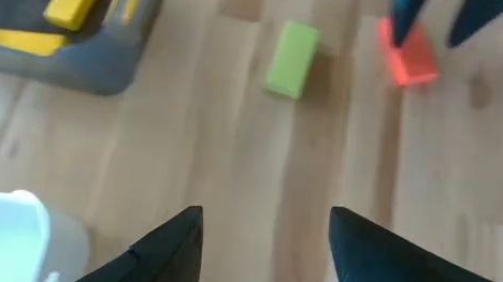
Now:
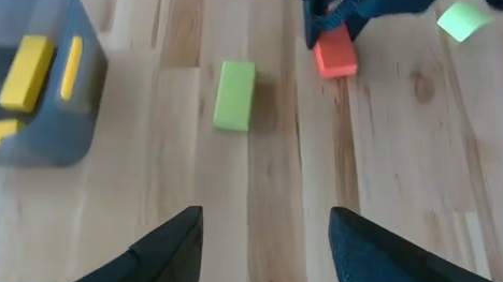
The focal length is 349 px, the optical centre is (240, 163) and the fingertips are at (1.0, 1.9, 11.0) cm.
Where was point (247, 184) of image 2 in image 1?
[287, 153]
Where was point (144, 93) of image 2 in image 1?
[196, 38]
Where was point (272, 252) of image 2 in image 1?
[300, 225]
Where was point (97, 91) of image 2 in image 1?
[149, 25]
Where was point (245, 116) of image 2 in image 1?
[298, 84]
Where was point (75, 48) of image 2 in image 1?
out of view
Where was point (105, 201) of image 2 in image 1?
[140, 140]
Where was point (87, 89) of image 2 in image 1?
[142, 20]
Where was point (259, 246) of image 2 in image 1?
[288, 216]
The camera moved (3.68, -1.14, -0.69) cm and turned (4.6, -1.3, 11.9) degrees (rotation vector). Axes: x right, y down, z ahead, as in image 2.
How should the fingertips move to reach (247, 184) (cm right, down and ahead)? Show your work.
Match in image 1: (287, 153)
Lens distortion: small
Without the rotation = (287, 153) rotated by (-4.6, 1.3, -11.9) degrees = (295, 171)
Parallax in x = 295 - 247 = 48 px
Pixels from centre = 295 - 240 = 55 px
Depth = (focal length × move right - pixels from centre × move ahead) / parallax = (349 × 3.68 - 55 × (-0.69)) / 48 = (1284.32 - (-37.95)) / 48 = 1322.27 / 48 = 27.5 cm
Right of the camera = (x - centre x) × depth / focal length = (247 - 240) × 27.5 / 349 = 0.6 cm
Down from the camera = (y - centre y) × depth / focal length = (184 - 163) × 27.5 / 349 = 1.7 cm
Offset = (right, down, depth) - fingertips = (0.6, 1.7, 27.5) - (1.0, 1.9, 11.0) = (-0.4, -0.2, 16.5) cm
Would closing now pinch that exact spot? no
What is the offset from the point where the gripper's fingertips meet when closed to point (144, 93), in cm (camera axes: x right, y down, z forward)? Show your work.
Match in image 1: (196, 38)
Lens distortion: small
Without the rotation = (196, 38) rotated by (-4.6, 1.3, -11.9) degrees = (184, 79)
Parallax in x = 184 - 144 = 40 px
Pixels from centre = 184 - 240 = -56 px
Depth = (focal length × move right - pixels from centre × move ahead) / parallax = (349 × 3.68 - (-56) × (-0.69)) / 40 = (1284.32 - 38.64) / 40 = 1245.68 / 40 = 31.1 cm
Right of the camera = (x - centre x) × depth / focal length = (144 - 240) × 31.1 / 349 = -8.6 cm
Down from the camera = (y - centre y) × depth / focal length = (93 - 163) × 31.1 / 349 = -6.2 cm
Offset = (right, down, depth) - fingertips = (-8.6, -6.2, 31.1) - (1.0, 1.9, 11.0) = (-9.6, -8.1, 20.1) cm
Would closing now pinch that exact spot? no
